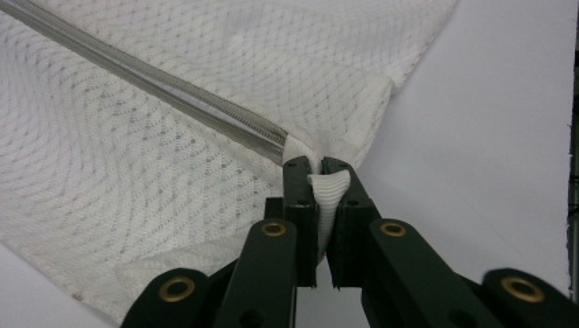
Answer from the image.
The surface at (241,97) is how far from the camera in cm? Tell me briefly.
I'd estimate 15 cm.

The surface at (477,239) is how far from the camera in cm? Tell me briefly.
I'd estimate 14 cm.

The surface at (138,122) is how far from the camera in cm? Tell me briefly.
I'd estimate 15 cm.

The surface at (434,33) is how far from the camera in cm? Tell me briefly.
I'd estimate 21 cm.

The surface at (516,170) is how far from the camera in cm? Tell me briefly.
I'd estimate 17 cm.

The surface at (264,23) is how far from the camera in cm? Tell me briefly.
I'd estimate 19 cm.

